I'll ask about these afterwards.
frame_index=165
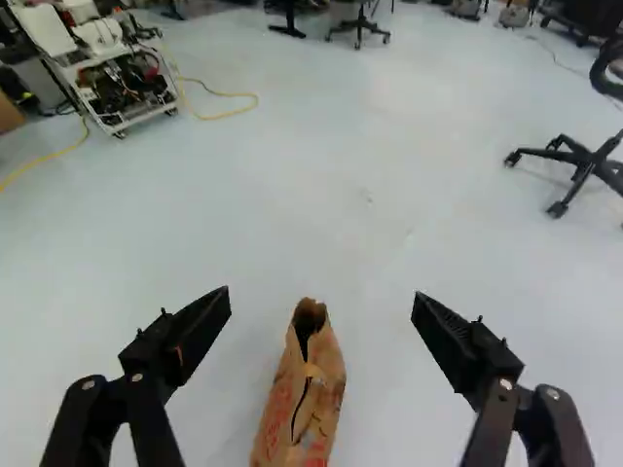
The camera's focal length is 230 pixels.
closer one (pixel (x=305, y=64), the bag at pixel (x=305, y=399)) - the bag at pixel (x=305, y=399)
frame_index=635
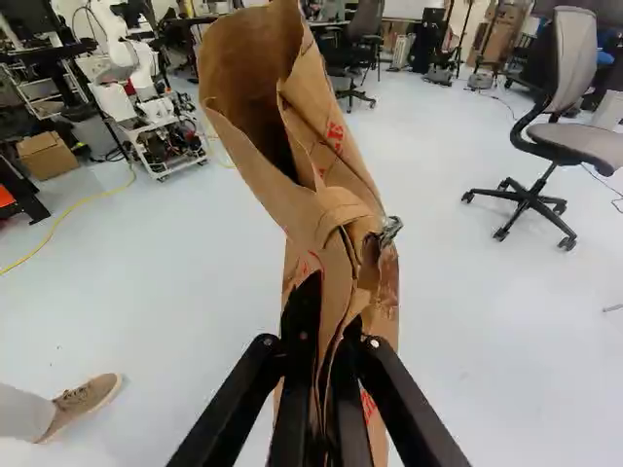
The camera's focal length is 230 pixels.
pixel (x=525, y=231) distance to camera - 58.0 inches
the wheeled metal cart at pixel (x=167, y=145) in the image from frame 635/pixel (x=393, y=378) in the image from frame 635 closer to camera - pixel (x=393, y=378) in the image from frame 635
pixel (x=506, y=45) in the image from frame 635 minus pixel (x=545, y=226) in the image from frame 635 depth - 130.0 inches
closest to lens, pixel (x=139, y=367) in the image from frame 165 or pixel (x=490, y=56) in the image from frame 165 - pixel (x=139, y=367) in the image from frame 165
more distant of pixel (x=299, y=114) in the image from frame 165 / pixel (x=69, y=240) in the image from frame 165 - pixel (x=299, y=114) in the image from frame 165
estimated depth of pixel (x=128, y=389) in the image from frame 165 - 3.8 inches
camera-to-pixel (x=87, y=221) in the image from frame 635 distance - 58.3 inches
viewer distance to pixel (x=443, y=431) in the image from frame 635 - 3.3 inches
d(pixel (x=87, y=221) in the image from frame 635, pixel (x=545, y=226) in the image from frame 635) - 118.8 inches
